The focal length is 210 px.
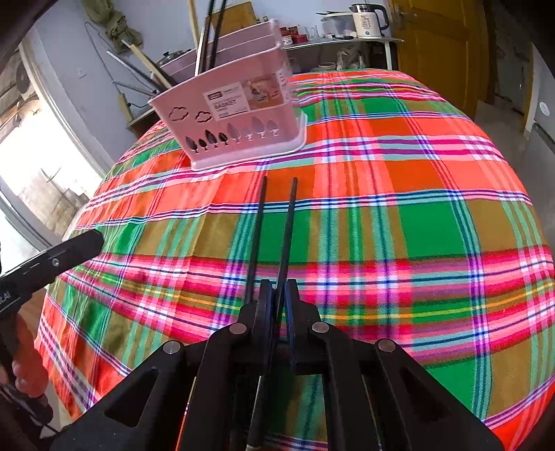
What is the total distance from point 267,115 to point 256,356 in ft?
0.635

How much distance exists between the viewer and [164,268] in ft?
0.554

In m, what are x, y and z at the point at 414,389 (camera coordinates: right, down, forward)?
(0.046, 0.052, 0.045)

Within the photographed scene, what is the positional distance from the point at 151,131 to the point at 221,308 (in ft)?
2.026

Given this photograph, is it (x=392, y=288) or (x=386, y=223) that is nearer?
(x=392, y=288)

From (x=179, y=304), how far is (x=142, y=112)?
1.581 meters

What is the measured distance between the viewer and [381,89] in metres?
0.234

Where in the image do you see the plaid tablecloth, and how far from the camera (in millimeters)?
[399,226], 125 millimeters

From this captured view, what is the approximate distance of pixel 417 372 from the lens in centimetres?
4.9

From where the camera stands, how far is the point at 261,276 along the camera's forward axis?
138 mm

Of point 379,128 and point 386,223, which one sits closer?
point 386,223

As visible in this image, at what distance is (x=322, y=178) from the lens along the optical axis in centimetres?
17.3

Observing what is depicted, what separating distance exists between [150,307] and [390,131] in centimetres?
28.2

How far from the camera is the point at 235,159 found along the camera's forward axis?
0.744ft

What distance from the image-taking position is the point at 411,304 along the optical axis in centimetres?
9.7

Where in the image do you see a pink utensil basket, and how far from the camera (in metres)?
(236,115), 0.183 metres

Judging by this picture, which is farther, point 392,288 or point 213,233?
point 213,233

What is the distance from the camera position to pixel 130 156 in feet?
1.307

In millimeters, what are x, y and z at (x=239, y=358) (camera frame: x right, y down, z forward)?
(-13, 46, 67)
